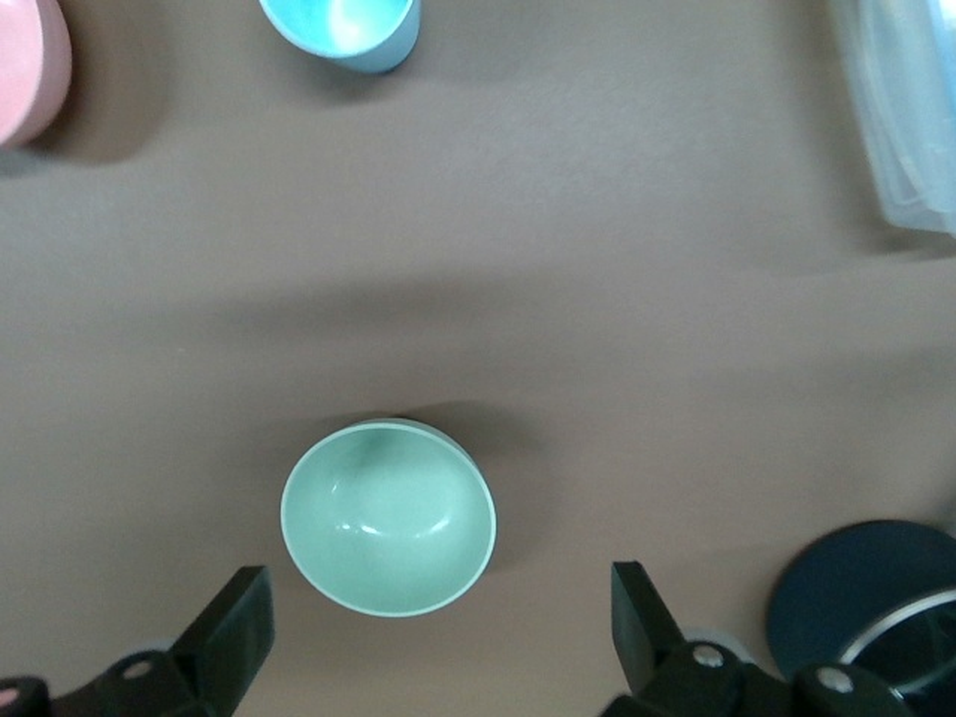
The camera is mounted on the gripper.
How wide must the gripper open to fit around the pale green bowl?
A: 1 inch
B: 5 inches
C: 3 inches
B
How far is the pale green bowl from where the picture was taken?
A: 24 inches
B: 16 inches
B
